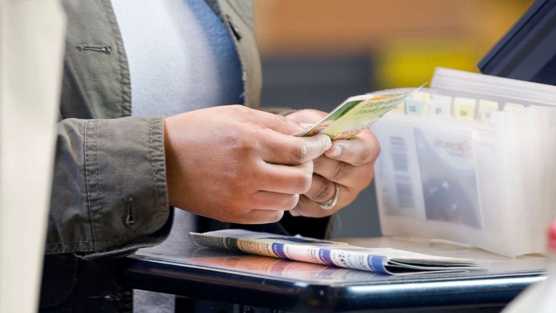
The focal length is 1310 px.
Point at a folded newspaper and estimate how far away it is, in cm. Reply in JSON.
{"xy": [331, 252], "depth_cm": 107.3}
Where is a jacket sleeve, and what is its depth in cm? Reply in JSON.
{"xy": [109, 187], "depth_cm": 119.1}
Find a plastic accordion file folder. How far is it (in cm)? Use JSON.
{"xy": [486, 161], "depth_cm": 125.3}
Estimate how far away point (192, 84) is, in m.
1.489
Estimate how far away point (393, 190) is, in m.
1.405
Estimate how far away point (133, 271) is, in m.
1.146
